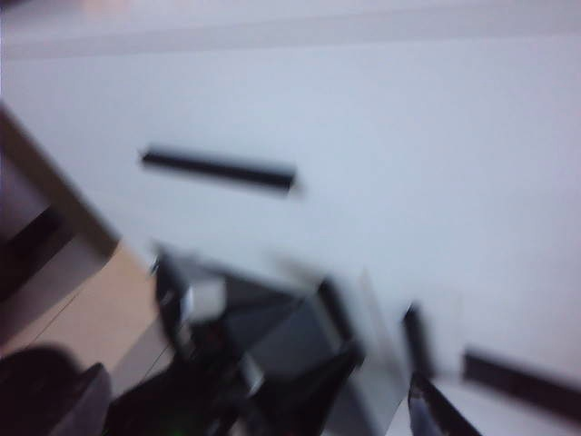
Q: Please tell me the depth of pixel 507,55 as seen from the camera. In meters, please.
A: 0.155
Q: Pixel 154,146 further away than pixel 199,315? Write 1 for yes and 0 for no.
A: 1
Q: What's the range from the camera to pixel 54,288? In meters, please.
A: 1.684
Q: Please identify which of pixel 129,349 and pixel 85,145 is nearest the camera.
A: pixel 85,145
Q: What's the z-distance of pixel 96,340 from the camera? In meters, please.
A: 1.426
